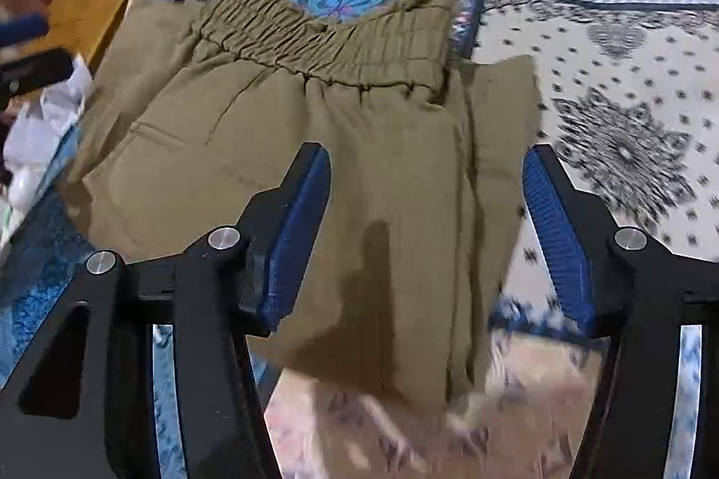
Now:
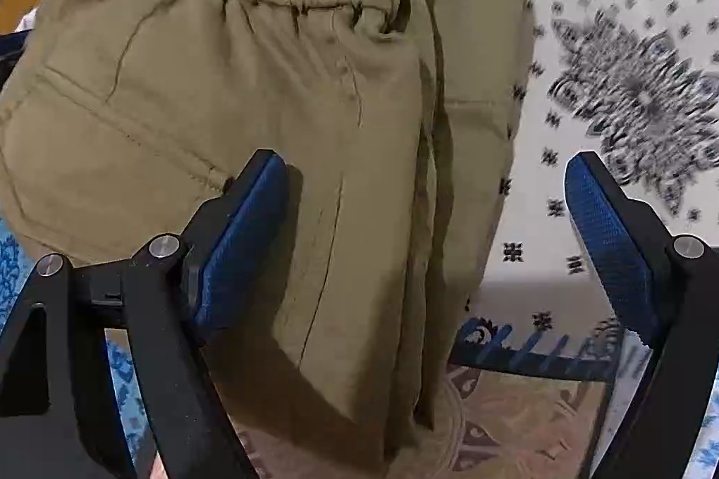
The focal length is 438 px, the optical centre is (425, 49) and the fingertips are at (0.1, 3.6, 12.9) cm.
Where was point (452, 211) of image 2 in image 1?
[485, 233]
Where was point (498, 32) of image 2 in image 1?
[514, 111]
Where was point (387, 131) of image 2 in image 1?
[432, 174]
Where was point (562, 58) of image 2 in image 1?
[561, 126]
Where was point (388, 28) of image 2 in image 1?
[433, 100]
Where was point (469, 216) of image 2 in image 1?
[496, 234]
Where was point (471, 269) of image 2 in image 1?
[500, 267]
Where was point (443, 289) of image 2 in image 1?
[481, 285]
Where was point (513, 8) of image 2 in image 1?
[526, 94]
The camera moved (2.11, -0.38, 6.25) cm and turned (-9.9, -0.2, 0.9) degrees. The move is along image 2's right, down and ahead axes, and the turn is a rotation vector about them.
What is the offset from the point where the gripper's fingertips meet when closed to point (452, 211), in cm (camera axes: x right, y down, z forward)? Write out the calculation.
Same point in image 1: (485, 233)
Lens distortion: too large to triangulate
Depth: about 12.3 cm
Right of the camera: about 0.8 cm
Down from the camera: about 4.8 cm
Offset = (right, down, depth) - fingertips = (0.8, 4.8, 12.3) - (0.1, 3.6, 12.9) = (0.7, 1.2, -0.6) cm
Would closing now pinch that exact spot? yes
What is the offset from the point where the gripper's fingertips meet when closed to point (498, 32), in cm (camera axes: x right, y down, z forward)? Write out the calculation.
Same point in image 1: (514, 111)
Lens distortion: too large to triangulate
Depth: about 15.8 cm
Right of the camera = (x - centre x) * depth / focal length = (498 - 425) * 15.8 / 438 = 2.6 cm
Down from the camera = (y - centre y) * depth / focal length = (32 - 49) * 15.8 / 438 = -0.6 cm
Offset = (right, down, depth) - fingertips = (2.6, -0.6, 15.8) - (0.1, 3.6, 12.9) = (2.5, -4.2, 2.9) cm
Would closing now pinch that exact spot? no
